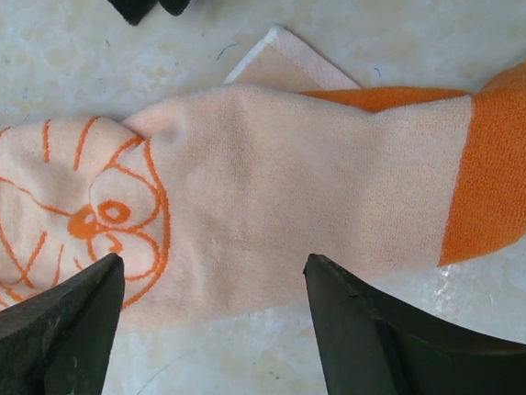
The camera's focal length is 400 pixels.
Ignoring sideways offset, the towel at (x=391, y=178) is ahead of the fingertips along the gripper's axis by 0.093 m.
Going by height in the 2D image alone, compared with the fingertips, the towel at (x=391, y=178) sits higher.
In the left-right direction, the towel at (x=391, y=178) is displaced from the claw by 0.107 m to the right.
